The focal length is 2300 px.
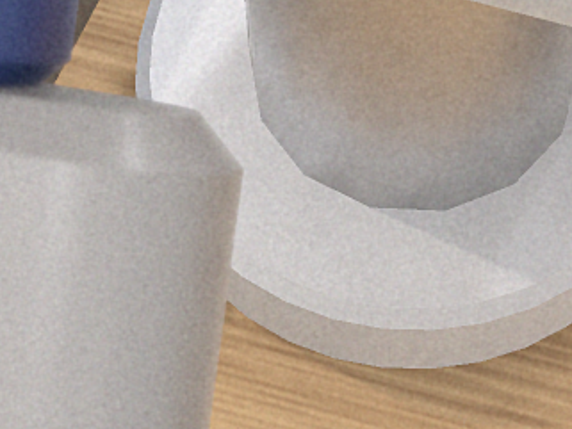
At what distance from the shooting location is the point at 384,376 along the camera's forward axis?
0.589 m

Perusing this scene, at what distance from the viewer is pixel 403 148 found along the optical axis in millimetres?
538

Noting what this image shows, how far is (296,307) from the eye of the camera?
22.24 inches

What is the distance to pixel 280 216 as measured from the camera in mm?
570

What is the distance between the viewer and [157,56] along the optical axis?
1.933ft

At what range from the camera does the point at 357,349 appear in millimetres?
578

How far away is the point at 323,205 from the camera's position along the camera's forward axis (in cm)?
57.0

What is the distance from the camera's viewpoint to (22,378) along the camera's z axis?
22.2 centimetres
